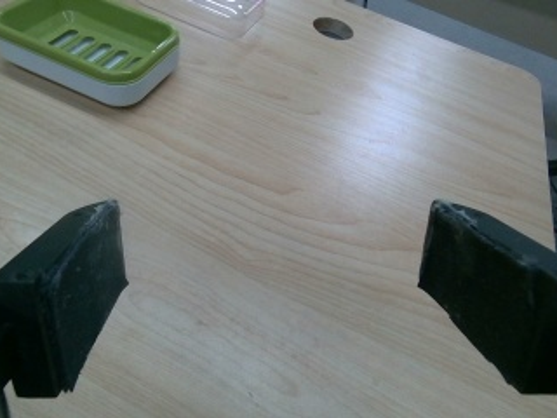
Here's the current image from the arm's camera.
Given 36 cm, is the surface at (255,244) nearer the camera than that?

yes

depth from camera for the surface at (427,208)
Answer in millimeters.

301 mm

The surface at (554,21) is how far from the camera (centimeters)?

166.9 cm

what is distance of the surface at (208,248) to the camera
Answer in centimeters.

23.8 cm

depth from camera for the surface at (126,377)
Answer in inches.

7.3 in

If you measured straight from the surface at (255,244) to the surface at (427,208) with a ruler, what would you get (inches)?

5.6 in

